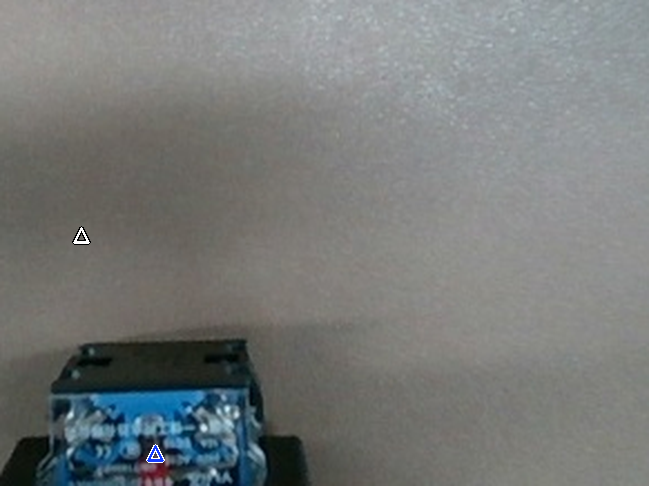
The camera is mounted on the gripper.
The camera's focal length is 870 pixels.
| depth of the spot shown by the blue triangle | 0.142 m |
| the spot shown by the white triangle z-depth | 0.160 m |
